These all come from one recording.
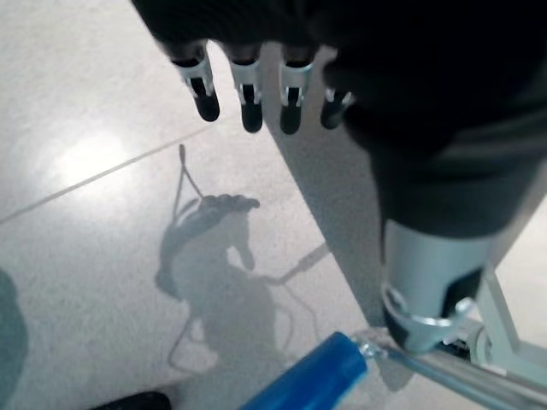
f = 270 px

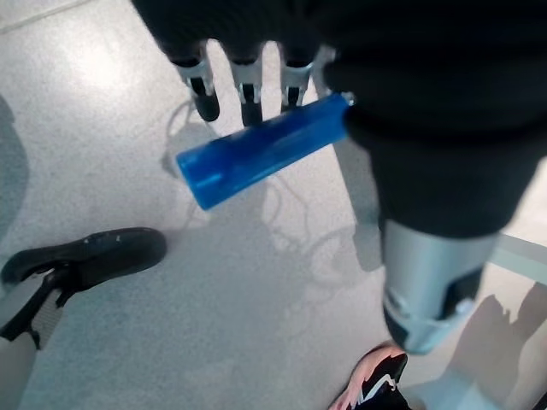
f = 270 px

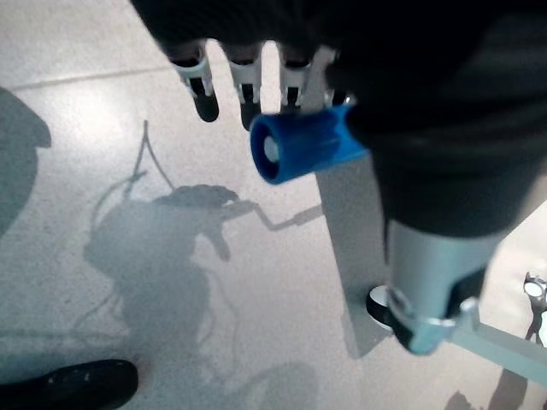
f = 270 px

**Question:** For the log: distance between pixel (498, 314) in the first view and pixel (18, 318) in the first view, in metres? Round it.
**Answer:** Roughly 0.71 meters.

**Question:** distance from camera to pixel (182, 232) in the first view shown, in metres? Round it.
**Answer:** Roughly 0.43 meters.

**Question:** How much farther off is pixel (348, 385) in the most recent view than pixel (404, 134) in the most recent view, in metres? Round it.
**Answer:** Roughly 0.53 meters.

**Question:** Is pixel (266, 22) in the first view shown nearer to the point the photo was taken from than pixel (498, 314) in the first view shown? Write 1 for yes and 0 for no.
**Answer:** 1

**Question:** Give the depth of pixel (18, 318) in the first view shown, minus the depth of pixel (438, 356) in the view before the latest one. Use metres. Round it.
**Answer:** -0.48 meters.

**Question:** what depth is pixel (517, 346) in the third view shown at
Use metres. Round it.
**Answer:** Roughly 0.43 meters.

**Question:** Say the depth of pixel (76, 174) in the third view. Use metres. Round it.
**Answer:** Roughly 0.37 meters.

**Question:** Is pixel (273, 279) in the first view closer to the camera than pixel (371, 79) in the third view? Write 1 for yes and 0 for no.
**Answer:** 0

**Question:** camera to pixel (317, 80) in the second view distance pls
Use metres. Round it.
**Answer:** Roughly 0.48 meters.

